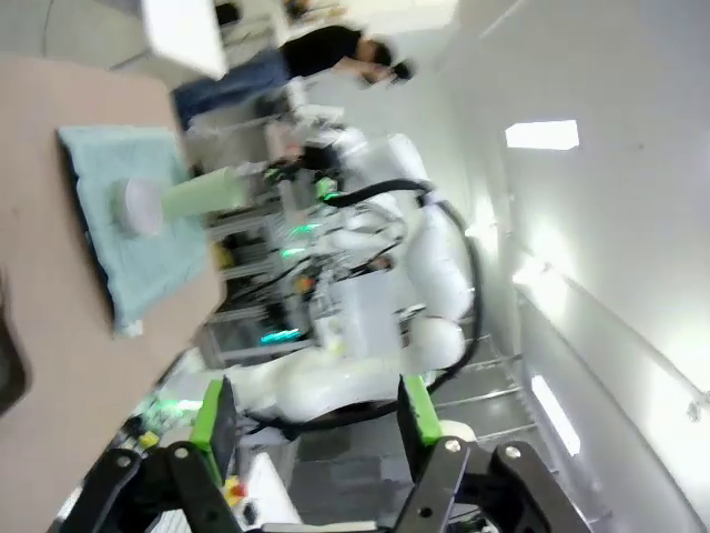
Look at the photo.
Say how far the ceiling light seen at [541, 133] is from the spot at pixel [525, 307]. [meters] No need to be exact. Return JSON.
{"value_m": 1.9}

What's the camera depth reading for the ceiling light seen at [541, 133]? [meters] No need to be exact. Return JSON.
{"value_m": 3.1}

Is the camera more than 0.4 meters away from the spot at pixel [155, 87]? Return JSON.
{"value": true}

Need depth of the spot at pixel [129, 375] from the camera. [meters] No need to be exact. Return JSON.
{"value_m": 0.6}

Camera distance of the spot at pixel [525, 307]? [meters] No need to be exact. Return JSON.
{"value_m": 4.0}

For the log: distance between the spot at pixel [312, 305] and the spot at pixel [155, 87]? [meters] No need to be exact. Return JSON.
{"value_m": 2.1}

